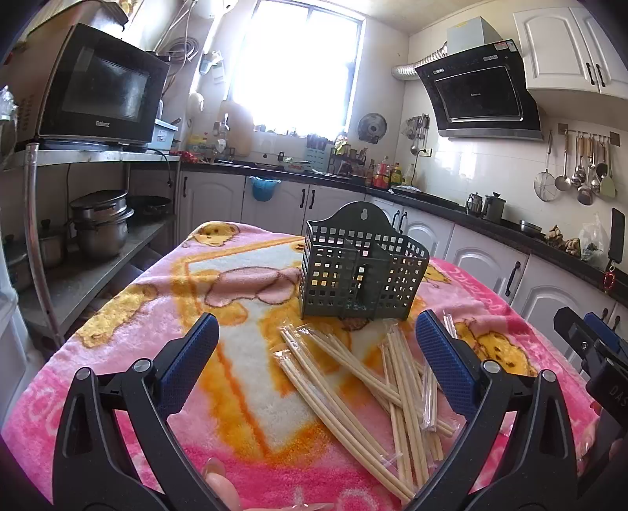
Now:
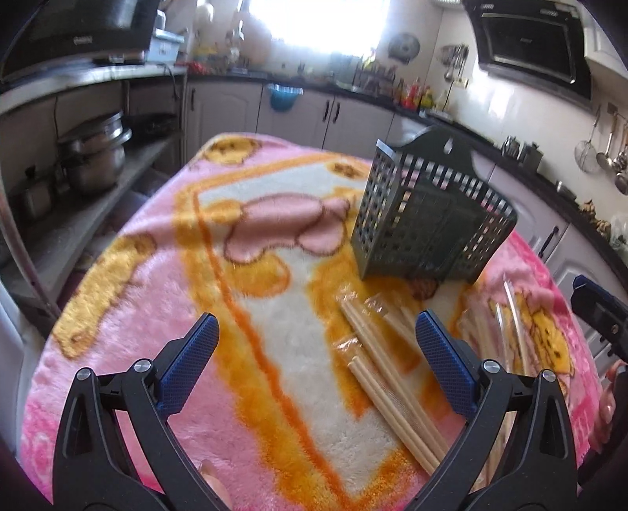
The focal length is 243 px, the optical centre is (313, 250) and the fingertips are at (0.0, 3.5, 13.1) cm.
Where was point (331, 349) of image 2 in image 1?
[269, 355]
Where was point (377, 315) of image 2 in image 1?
[306, 337]
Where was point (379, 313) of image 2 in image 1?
[307, 335]
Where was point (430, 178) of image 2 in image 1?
[354, 242]
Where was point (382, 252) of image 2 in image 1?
[312, 297]
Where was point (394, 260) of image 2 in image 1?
[324, 303]
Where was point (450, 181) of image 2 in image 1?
[371, 241]
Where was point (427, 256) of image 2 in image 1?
[351, 298]
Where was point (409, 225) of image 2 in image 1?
[331, 277]
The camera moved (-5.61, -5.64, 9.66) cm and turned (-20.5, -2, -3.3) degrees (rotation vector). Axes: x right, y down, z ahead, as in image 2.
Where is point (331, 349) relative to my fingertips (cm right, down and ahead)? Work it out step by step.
In image 1: (269, 355)
Lens distortion: small
With the camera's turn undone = (269, 355) rotated by (20.5, 2, 3.3) degrees = (278, 260)
Parallax in y = 260 - 349 = -89 px
Pixels from centre = 260 - 250 = 10 px
Depth = (focal length * move down - pixels from centre * move ahead) / parallax = (243 * (-5.64) - 10 * 9.66) / (-89) = (-1370.52 - 96.6) / (-89) = -1467.12 / (-89) = 16.5 cm
Right of the camera: about 1.3 cm
Down from the camera: about 7.1 cm
From the fingertips = (right, down, depth) - fingertips = (1.3, 7.1, 16.5) - (0.0, 3.5, 13.1) = (1.3, 3.6, 3.4) cm
Is that point where the fingertips would close? no
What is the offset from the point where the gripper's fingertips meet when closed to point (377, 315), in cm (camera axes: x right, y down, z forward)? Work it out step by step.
In image 1: (306, 337)
Lens distortion: small
With the camera's turn undone = (306, 337) rotated by (20.5, 2, 3.3) degrees = (312, 246)
Parallax in y = 246 - 315 = -69 px
Pixels from centre = 246 - 250 = -4 px
Depth = (focal length * move down - pixels from centre * move ahead) / parallax = (243 * (-5.64) - (-4) * 9.66) / (-69) = (-1370.52 - (-38.64)) / (-69) = -1331.88 / (-69) = 19.3 cm
Right of the camera: about 5.4 cm
Down from the camera: about 5.4 cm
From the fingertips = (right, down, depth) - fingertips = (5.4, 5.4, 19.3) - (0.0, 3.5, 13.1) = (5.4, 1.9, 6.2) cm
Is that point where the fingertips would close? no
